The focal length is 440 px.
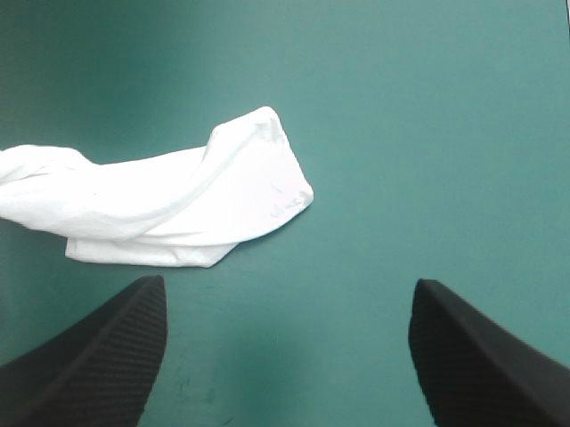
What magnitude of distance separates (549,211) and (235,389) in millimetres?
321

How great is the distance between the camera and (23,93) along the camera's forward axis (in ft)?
1.36

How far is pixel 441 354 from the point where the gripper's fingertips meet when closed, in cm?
4.1

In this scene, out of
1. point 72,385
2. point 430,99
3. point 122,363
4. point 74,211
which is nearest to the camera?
point 72,385

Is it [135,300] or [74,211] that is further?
[74,211]

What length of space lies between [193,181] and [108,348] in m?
0.31

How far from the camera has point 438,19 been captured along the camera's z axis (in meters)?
0.47

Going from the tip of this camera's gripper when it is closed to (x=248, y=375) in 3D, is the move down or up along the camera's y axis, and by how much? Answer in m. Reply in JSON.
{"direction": "down", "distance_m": 0.115}

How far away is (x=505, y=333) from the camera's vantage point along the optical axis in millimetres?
92

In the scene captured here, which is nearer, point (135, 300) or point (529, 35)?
point (135, 300)

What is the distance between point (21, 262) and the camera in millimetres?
370

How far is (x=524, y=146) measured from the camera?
428 mm

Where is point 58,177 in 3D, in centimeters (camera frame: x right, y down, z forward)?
(-19.5, -1.3, 38.3)

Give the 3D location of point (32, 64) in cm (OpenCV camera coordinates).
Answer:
(-24.1, -12.3, 42.4)

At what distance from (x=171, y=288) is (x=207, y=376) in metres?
0.08

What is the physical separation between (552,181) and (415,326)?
1.231 feet

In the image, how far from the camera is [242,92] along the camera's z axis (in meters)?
0.43

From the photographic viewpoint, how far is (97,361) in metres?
0.08

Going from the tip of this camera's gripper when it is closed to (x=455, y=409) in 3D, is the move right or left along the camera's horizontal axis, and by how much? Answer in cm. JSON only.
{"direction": "right", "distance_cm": 3.5}

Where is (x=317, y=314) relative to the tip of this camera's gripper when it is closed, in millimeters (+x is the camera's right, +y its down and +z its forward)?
(27, 71, 250)

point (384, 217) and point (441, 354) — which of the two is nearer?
point (441, 354)

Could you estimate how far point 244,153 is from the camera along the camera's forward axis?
39.4cm

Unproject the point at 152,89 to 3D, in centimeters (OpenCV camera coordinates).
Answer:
(-12.7, -9.9, 42.4)

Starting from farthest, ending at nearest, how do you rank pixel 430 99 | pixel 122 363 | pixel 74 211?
pixel 430 99 > pixel 74 211 > pixel 122 363

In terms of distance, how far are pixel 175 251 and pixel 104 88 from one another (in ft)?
0.57

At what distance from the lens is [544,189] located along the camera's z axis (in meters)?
0.42

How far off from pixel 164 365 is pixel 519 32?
474 millimetres
